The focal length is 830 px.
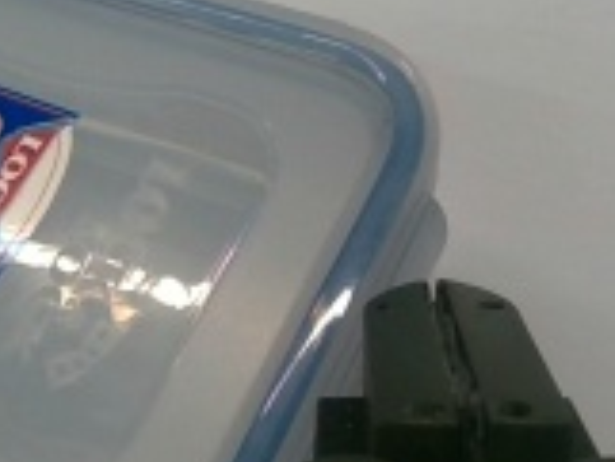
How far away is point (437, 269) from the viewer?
0.159 m

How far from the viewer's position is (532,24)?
181 mm

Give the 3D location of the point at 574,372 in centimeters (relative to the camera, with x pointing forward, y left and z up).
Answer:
(14.3, -4.8, -2.5)

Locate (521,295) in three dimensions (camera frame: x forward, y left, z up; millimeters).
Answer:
(152, -40, -12)

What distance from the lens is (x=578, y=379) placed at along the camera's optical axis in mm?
143

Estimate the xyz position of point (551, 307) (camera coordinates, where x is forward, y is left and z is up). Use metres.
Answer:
(0.150, -0.045, -0.014)

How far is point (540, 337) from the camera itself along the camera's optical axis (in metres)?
0.148

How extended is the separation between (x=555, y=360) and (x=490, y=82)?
63 mm

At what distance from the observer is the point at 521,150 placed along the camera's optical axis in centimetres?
16.7

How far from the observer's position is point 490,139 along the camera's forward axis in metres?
0.169

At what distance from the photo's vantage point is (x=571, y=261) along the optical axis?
153 millimetres

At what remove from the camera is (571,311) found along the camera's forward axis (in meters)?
0.149

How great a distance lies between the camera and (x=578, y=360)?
0.144 metres
